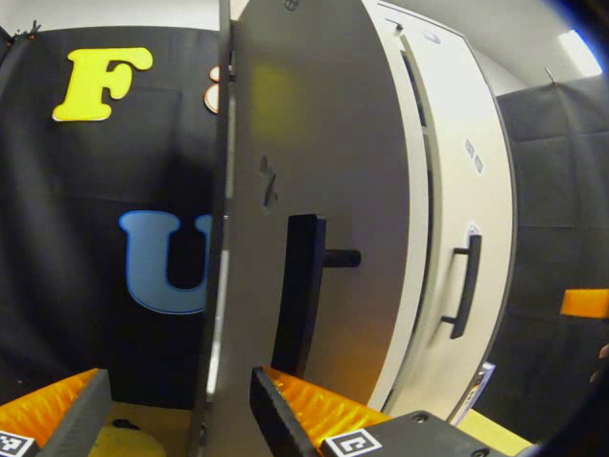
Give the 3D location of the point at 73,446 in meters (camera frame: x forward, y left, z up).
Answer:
(0.057, 0.067, -0.089)

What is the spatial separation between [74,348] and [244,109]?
84.4 centimetres

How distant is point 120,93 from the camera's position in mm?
703

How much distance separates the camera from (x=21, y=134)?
54.7 cm

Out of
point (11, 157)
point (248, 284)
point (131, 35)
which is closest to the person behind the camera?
point (248, 284)

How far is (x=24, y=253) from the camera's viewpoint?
0.560 metres

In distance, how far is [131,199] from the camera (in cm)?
72.2

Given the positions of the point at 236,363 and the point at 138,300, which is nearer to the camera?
the point at 236,363

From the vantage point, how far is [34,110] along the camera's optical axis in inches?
22.25

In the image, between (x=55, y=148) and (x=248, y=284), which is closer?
(x=248, y=284)

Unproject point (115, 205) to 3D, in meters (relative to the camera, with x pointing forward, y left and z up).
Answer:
(0.700, 0.496, 0.071)

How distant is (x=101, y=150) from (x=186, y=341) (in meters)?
0.674

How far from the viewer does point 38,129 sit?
577 millimetres

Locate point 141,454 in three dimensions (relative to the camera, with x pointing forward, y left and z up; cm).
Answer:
(41.3, 26.9, -55.2)

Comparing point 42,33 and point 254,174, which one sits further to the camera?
point 42,33

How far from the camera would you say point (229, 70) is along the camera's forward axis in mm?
356

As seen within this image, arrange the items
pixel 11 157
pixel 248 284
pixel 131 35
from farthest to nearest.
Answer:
1. pixel 131 35
2. pixel 11 157
3. pixel 248 284

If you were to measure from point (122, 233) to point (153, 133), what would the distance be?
34.0cm

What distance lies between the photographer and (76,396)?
8.0cm

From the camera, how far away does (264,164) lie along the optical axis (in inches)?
11.46

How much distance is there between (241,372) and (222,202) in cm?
22.2

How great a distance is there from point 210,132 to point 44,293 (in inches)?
28.41

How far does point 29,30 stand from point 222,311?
1.229 metres
